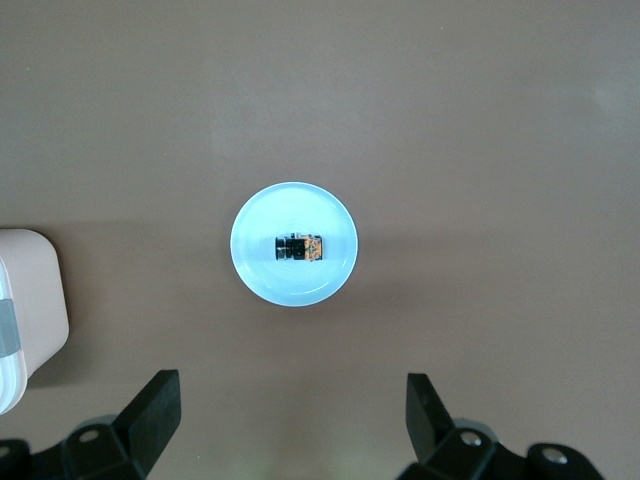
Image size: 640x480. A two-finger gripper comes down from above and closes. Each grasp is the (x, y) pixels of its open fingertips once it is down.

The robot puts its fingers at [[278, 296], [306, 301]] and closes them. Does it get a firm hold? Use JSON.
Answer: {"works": false, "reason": "too_narrow"}

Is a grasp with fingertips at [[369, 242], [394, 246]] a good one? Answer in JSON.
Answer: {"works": false, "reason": "misses"}

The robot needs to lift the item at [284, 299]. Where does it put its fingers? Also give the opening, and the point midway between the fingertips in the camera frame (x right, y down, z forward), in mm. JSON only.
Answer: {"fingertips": [[336, 255], [360, 261]], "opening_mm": 38, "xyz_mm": [39, 26, 585]}

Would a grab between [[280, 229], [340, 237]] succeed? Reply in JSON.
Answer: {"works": false, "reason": "slips"}

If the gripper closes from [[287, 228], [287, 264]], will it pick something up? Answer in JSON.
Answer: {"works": true}

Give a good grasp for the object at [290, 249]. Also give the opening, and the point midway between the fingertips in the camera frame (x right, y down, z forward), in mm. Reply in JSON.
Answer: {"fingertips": [[298, 229], [299, 263]], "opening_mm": 52, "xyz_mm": [-35, 7, 577]}

